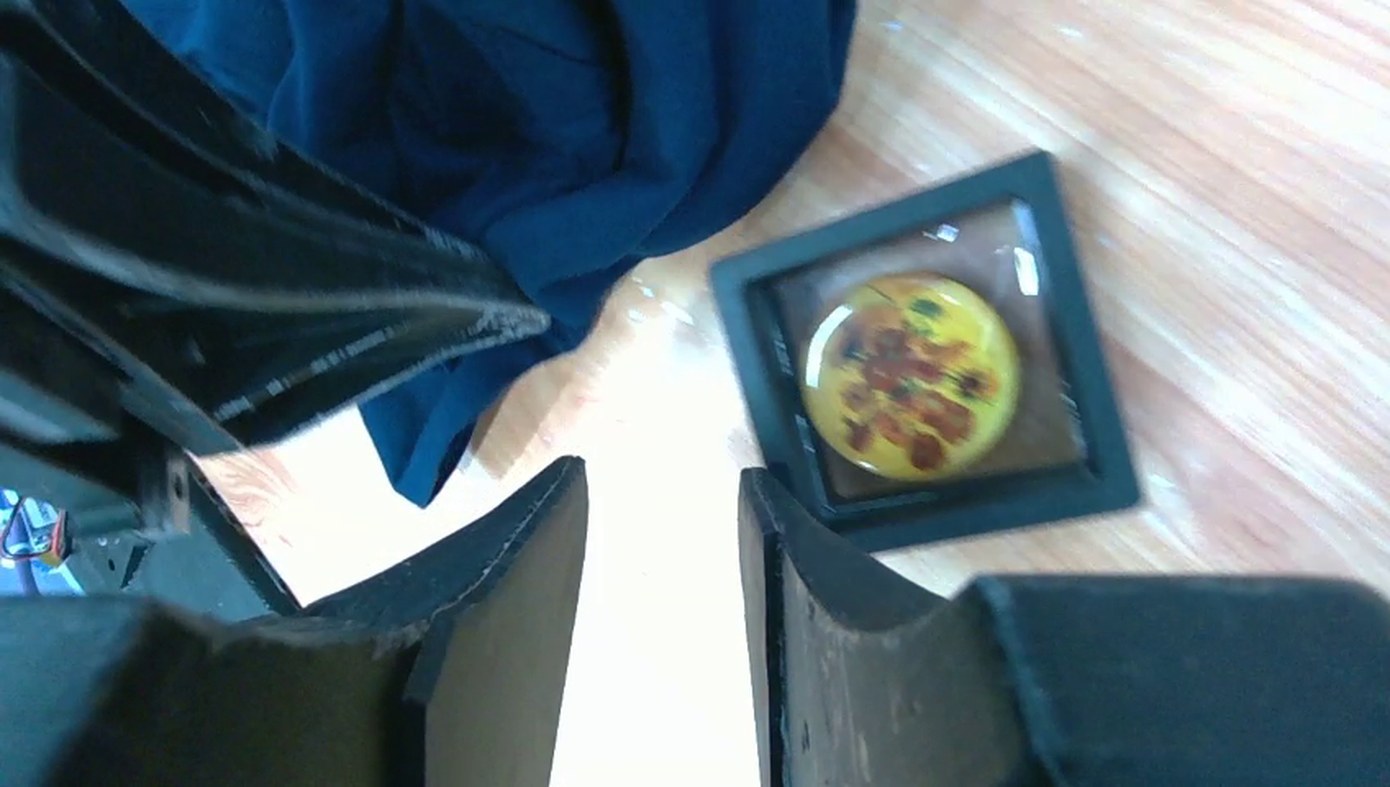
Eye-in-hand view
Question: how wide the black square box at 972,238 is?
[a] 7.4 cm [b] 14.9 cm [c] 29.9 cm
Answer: [a] 7.4 cm

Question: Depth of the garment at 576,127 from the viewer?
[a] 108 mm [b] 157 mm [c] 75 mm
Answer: [b] 157 mm

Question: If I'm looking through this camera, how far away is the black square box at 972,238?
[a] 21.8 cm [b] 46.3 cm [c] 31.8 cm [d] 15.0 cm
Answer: [d] 15.0 cm

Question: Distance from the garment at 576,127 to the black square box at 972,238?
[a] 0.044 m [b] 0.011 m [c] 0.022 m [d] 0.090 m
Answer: [d] 0.090 m

